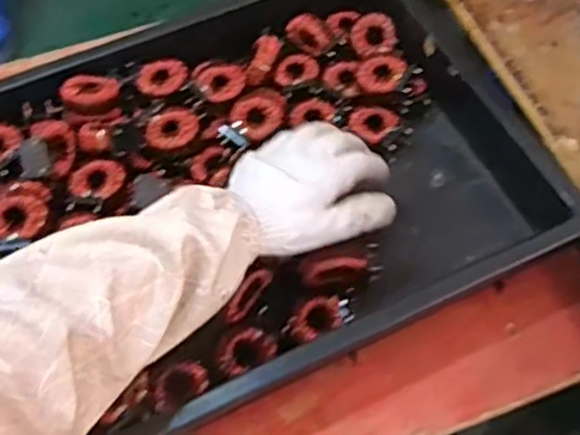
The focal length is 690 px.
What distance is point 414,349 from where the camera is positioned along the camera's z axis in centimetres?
56.7

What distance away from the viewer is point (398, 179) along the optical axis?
0.63m

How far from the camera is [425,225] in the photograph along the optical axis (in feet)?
2.00

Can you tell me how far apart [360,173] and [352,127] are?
11.8 centimetres

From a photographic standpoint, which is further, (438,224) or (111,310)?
(438,224)

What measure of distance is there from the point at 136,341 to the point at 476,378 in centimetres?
26.7

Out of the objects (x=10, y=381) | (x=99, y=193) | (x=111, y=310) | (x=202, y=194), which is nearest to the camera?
(x=10, y=381)

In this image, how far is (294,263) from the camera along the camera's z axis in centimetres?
57.1

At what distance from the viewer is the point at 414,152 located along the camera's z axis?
25.48 inches

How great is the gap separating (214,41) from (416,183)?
0.25 m

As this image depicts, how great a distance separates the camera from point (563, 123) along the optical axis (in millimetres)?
571

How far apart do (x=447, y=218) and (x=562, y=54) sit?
183mm

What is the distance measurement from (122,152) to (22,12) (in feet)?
4.20

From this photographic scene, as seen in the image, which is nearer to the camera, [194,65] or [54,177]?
[54,177]

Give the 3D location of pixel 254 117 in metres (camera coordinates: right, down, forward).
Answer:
(-0.033, -0.093, 0.633)

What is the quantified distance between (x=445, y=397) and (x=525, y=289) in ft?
0.37

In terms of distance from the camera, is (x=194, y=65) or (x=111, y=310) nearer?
(x=111, y=310)

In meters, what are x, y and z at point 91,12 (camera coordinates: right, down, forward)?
(-0.507, -0.524, 1.721)

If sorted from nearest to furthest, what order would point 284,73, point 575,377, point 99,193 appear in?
point 575,377 < point 99,193 < point 284,73

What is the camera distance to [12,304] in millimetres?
381

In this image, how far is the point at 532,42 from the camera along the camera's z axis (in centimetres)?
61.6

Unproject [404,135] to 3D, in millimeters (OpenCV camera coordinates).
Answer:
(108, -78, 641)

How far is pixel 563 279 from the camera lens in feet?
1.89
